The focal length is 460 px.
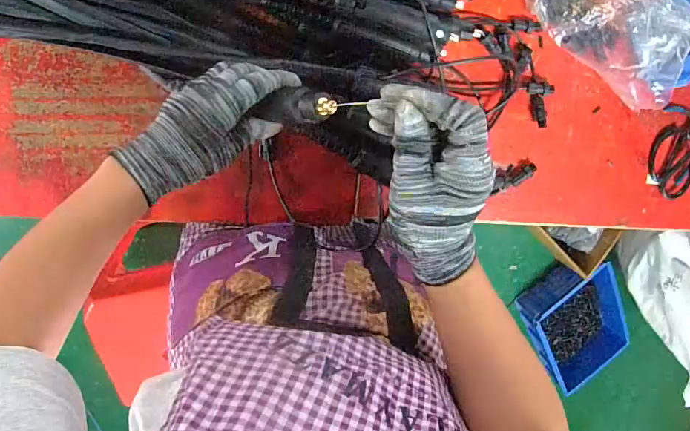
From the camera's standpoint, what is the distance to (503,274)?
1.42m

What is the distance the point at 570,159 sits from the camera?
1.912 ft

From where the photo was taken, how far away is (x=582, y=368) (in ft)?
4.67

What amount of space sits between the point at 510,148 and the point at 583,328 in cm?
123.0

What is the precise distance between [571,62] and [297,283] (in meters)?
0.47

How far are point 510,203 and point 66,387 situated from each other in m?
0.55

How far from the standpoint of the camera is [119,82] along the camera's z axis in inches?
18.01

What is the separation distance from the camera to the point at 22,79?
0.43 m

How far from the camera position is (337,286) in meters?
0.41

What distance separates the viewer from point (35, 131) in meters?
0.45

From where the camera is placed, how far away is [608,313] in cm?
142.8

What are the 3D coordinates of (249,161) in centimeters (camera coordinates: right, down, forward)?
(-11.0, -6.2, 51.6)

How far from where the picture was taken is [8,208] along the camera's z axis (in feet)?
1.57

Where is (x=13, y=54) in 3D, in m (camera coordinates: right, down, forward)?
(-0.396, -0.200, 0.420)

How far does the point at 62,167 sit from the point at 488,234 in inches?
47.72

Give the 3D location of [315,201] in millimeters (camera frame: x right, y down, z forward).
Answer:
(-35, -16, 538)
